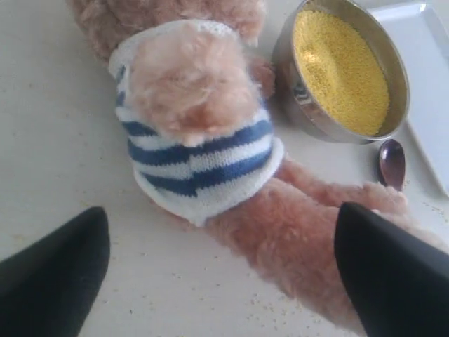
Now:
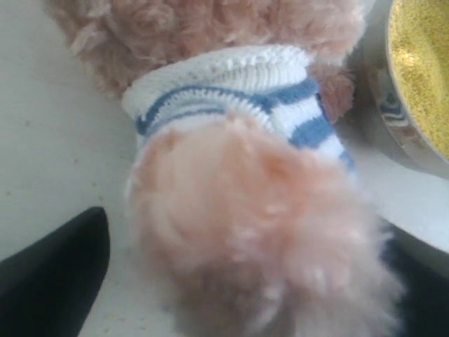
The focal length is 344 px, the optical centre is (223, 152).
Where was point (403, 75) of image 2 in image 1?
[308, 68]
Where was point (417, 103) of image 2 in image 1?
[318, 88]
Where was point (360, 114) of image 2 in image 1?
[282, 100]
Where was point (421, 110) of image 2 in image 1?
[321, 93]
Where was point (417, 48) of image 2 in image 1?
[318, 51]
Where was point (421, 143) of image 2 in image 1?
[320, 114]
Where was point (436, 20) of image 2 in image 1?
[332, 35]
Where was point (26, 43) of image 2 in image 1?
[33, 30]
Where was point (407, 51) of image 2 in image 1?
[311, 53]
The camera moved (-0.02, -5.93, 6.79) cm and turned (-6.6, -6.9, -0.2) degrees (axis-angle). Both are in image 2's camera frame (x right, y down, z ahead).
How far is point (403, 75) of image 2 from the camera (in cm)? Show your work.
In image 1: (308, 68)
Lens distortion: small
Corrected for the turn = (308, 68) rotated by (6.6, 6.9, 0.2) degrees = (358, 21)
Parallax in y = 21 - 75 = -54 px
Pixels from centre = 21 - 152 = -131 px
Depth = (focal length * move down - pixels from centre * move ahead) / parallax = (344 * (-5.93) - (-131) * 6.79) / (-54) = (-2039.92 - (-889.49)) / (-54) = -1150.43 / (-54) = 21.3 cm
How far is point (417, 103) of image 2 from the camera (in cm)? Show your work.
In image 1: (318, 88)
Lens distortion: small
Corrected for the turn = (318, 88) rotated by (6.6, 6.9, 0.2) degrees = (368, 43)
Parallax in y = 43 - 103 = -60 px
Pixels from centre = 43 - 152 = -109 px
Depth = (focal length * move down - pixels from centre * move ahead) / parallax = (344 * (-5.93) - (-109) * 6.79) / (-60) = (-2039.92 - (-740.11)) / (-60) = -1299.81 / (-60) = 21.7 cm
